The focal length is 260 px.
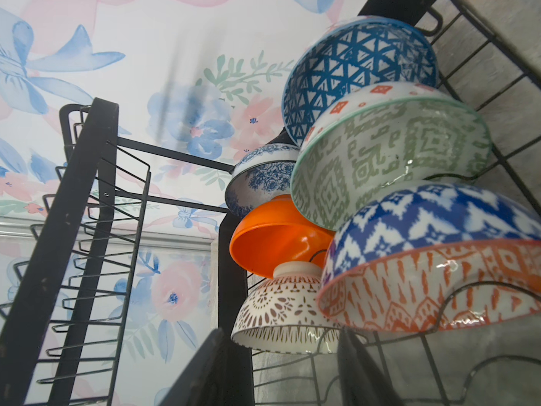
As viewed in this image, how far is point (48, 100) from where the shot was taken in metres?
0.374

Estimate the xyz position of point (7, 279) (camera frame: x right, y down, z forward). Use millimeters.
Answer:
(-546, 148, 558)

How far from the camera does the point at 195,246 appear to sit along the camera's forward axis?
0.754 m

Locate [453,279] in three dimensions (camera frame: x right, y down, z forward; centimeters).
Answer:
(12.1, 4.7, 16.4)

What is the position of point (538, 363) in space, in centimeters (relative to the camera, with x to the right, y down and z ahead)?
(14.5, 8.0, 13.3)

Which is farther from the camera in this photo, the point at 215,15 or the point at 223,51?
the point at 223,51

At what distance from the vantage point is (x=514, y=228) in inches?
3.36

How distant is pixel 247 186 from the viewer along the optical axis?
32.3 cm

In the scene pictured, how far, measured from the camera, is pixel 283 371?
34.3 cm

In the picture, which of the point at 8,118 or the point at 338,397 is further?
the point at 8,118

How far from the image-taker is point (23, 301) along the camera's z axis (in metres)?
0.143

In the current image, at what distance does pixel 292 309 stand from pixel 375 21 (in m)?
0.184

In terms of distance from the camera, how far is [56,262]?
15.7 centimetres

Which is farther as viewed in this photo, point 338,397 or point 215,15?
point 215,15

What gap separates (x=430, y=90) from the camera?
12.5 cm

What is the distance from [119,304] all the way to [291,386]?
490 millimetres

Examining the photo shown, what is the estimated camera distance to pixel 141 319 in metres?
0.632

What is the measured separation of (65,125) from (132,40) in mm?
135

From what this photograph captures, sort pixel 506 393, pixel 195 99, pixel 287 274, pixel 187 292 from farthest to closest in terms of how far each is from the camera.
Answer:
pixel 187 292
pixel 195 99
pixel 287 274
pixel 506 393

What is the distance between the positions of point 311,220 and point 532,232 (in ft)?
0.420

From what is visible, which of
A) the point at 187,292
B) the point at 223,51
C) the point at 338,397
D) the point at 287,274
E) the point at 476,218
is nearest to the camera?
the point at 476,218

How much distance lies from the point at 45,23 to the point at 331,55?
324mm

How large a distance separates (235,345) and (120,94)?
1.217 feet
